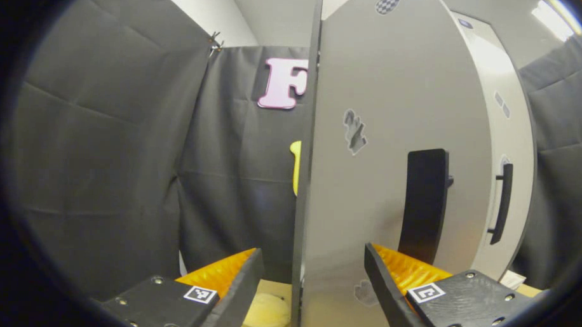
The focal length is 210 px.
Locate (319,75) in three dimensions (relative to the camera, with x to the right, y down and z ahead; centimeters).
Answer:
(4.9, -18.1, 33.3)

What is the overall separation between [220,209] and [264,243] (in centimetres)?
25.6

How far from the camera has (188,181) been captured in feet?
2.822

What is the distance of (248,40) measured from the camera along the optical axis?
2.173 metres

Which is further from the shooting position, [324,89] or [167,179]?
[167,179]

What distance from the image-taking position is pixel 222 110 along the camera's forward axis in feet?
3.019

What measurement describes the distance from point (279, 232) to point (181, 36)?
117.8 centimetres

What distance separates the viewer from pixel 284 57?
0.978 meters

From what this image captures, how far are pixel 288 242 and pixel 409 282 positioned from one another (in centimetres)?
81.5

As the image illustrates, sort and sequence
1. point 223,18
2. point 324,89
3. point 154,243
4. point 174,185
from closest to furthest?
point 324,89 → point 154,243 → point 174,185 → point 223,18

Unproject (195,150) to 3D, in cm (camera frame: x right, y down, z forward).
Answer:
(-45.2, -6.2, 88.3)

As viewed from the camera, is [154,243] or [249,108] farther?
[249,108]

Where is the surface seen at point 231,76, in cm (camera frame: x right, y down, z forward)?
(-32.8, -51.3, 95.7)

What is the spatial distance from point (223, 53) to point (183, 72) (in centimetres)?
31.2

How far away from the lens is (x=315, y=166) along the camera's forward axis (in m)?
0.319

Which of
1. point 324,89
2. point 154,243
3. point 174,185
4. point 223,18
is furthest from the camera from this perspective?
point 223,18

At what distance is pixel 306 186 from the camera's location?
1.061ft

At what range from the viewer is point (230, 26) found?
5.492 feet

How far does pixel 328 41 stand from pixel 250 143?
0.647 metres

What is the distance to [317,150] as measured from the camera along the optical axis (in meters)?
0.318

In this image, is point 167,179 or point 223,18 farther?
point 223,18

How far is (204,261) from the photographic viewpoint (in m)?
0.831

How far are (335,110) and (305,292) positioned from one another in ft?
1.193
